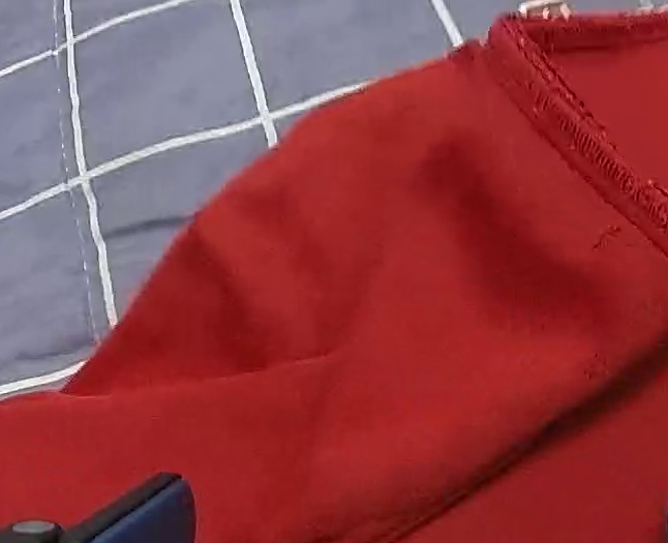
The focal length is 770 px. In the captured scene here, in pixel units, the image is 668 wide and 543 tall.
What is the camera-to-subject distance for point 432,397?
181 mm

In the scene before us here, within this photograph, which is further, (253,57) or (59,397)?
(253,57)

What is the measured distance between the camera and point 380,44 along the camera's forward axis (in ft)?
0.857

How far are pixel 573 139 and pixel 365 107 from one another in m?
0.060

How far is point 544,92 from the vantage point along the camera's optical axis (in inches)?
7.89

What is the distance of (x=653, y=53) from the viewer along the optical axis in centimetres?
21.4

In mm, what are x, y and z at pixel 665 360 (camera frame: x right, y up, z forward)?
(82, -22, 178)

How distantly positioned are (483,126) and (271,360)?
8.5cm

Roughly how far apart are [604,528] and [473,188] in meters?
0.092

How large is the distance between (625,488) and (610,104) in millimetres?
110

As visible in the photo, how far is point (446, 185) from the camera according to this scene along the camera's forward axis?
200mm

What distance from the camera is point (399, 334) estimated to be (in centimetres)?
18.9

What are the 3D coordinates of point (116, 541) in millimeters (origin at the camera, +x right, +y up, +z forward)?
(-34, -40, 108)

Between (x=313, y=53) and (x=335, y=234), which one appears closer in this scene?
(x=335, y=234)

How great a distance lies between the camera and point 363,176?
8.20 inches

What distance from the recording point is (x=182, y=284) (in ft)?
0.746

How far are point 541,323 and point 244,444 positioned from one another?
0.269ft

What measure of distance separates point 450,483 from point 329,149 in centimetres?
9.7

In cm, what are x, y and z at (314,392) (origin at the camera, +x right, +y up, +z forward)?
(-0.5, -3.0, 19.2)

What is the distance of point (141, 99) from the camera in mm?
277

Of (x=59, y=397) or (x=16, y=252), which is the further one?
(x=16, y=252)
